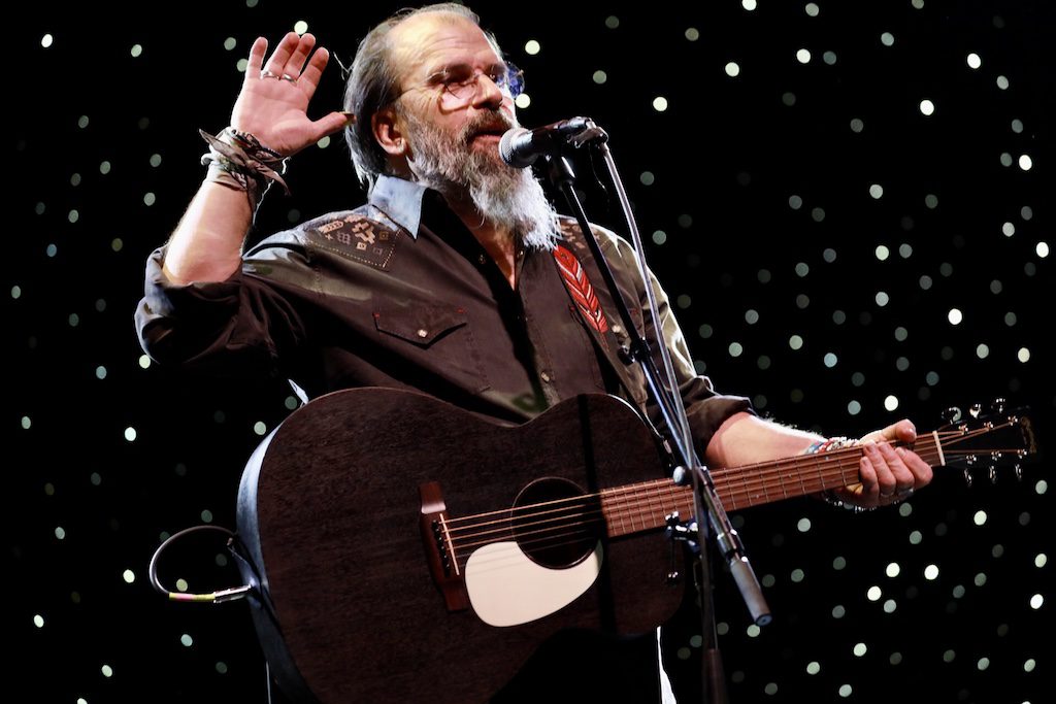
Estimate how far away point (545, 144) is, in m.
4.78
